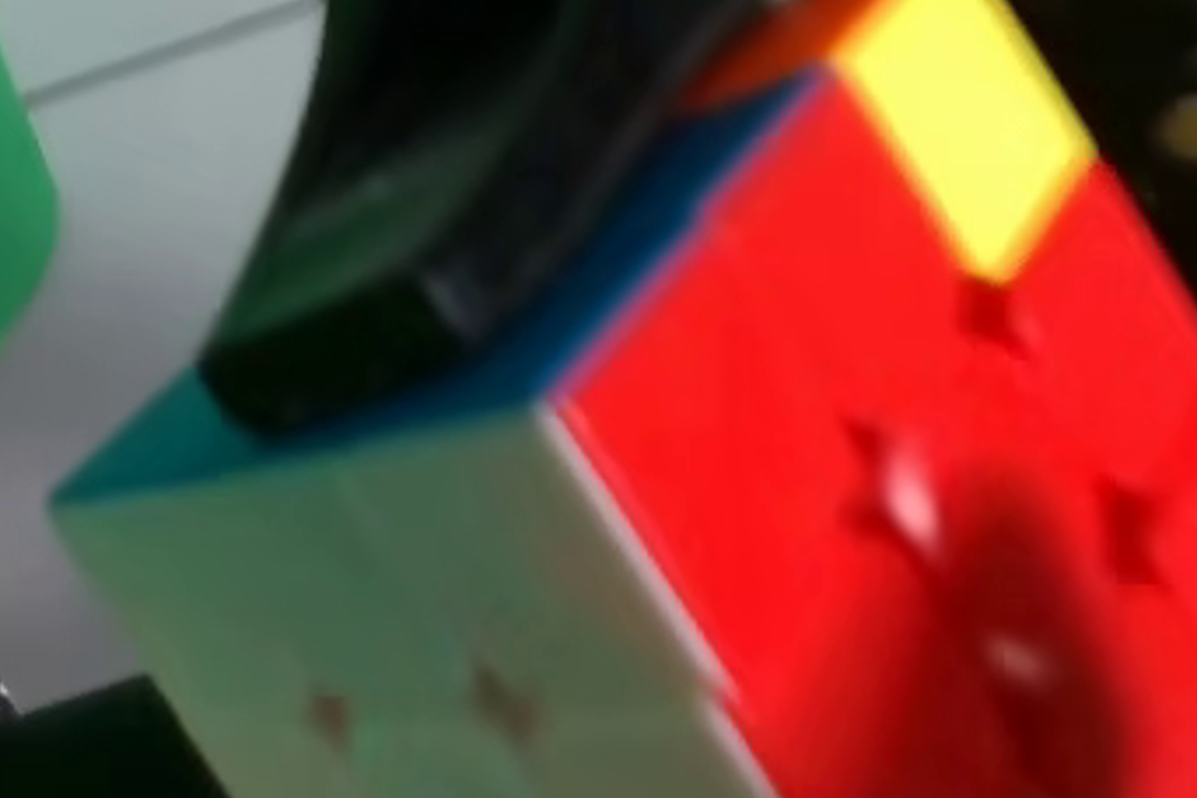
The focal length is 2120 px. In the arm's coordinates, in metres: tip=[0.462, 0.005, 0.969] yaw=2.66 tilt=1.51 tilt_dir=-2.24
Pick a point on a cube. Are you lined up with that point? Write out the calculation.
Cube: at (859, 467)
Where the gripper would land if it went straight down: (410, 610)
Offset right in the image ≈ 0.010 m
Offset up in the image ≈ 0.012 m
Image right, in the arm's axes = (cos(yaw), sin(yaw)) = (cos(2.66), sin(2.66)) = (-0.886, 0.463)
Image up, in the arm's axes = (-sin(yaw), cos(yaw)) = (-0.463, -0.886)
Move = offset right × image right + offset up × image up = 0.010 × (-0.886, 0.463) + 0.012 × (-0.463, -0.886) = (-0.014, -0.006) m
Target = tip + move = (0.462, 0.005) + (-0.014, -0.006) = (0.448, -0.001) m
Length of the move = √((-0.014)² + (-0.006)²) = 0.015 m
Lined up (within 0.02 m)? 0.015 < 0.02, so yes
